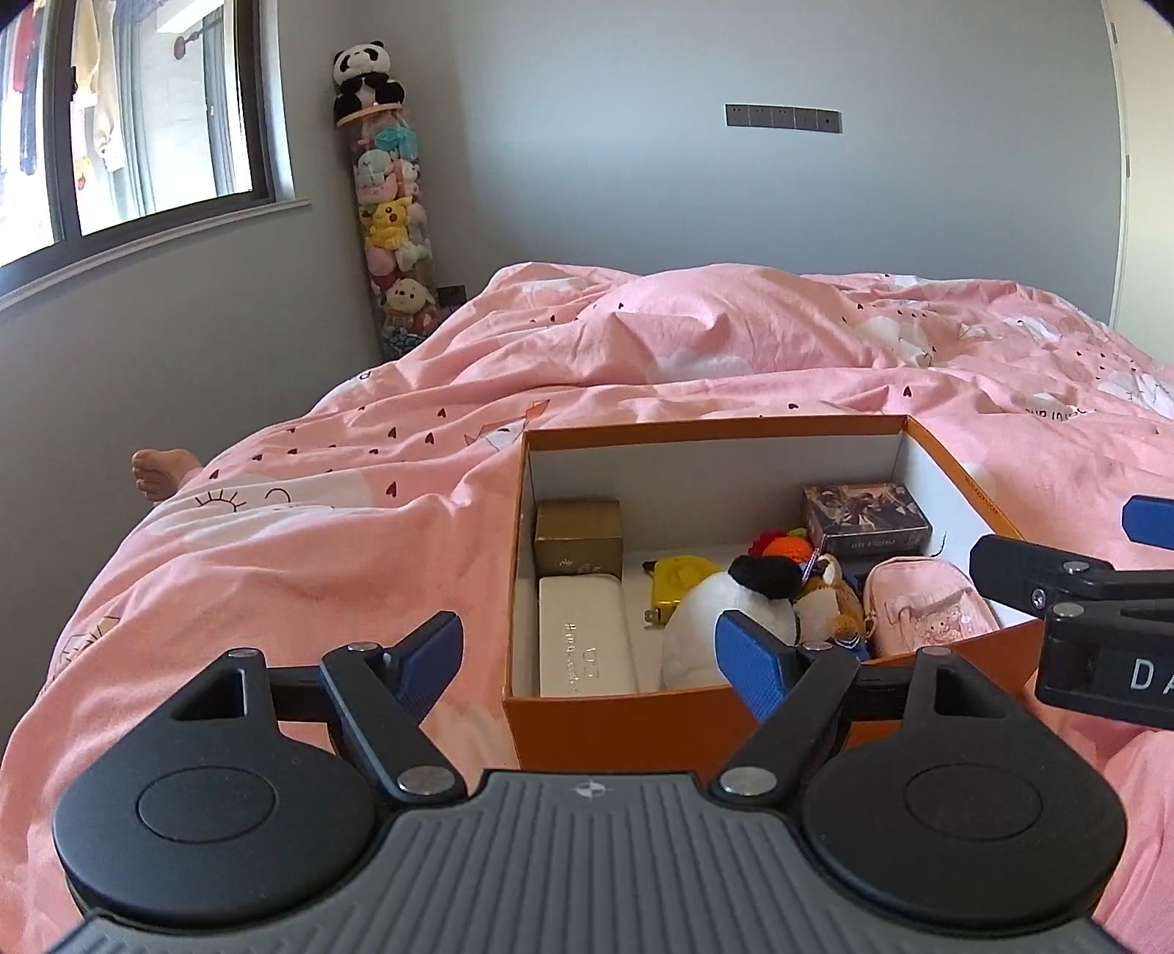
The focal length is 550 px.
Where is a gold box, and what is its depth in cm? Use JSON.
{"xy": [579, 535], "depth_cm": 36.0}
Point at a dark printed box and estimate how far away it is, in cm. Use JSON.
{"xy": [865, 516], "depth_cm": 35.9}
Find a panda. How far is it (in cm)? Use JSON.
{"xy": [365, 76], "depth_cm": 149.1}
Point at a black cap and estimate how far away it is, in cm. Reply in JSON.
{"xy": [766, 575], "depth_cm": 26.5}
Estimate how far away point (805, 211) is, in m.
1.716
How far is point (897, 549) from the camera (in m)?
0.352
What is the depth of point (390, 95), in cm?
156.6
